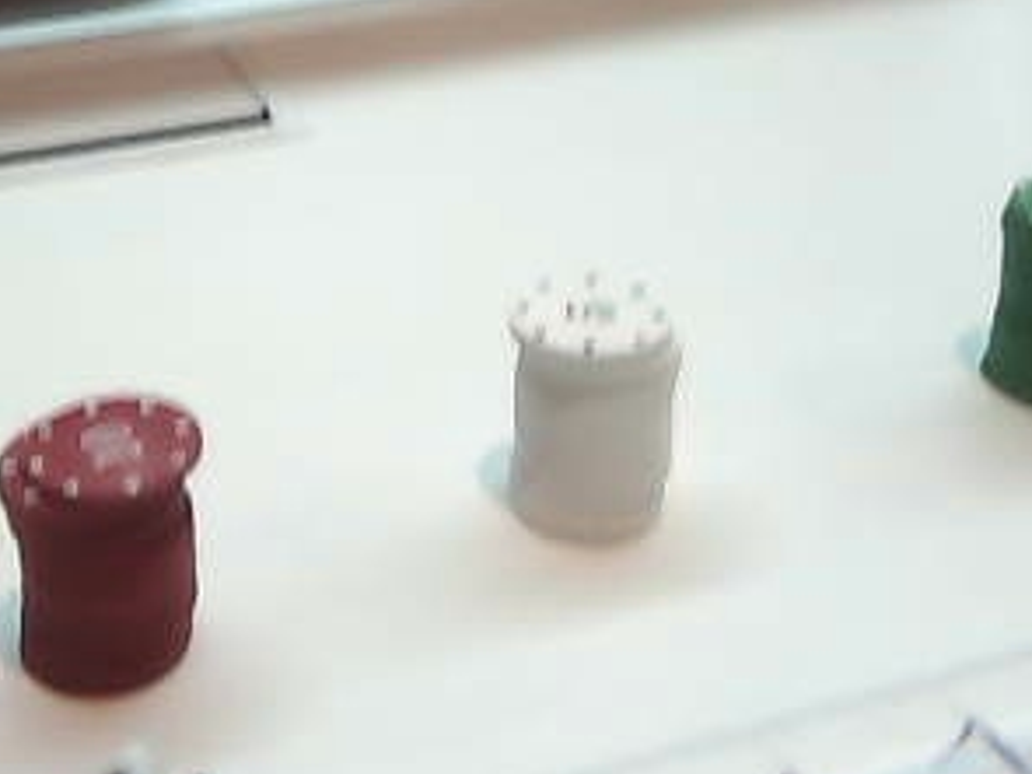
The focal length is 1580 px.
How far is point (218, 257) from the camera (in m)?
0.533
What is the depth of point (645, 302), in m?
0.381
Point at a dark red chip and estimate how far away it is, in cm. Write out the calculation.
Location: (92, 474)
Opposite edges: (99, 397), (99, 691)
Span in pixels = 691 − 397 = 294 px
Actual span ≈ 6.3 cm
Depth = focal length × actual span ÷ span in pixels = 1580 × 6.3 ÷ 294 = 33.9 cm
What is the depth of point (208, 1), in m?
0.782
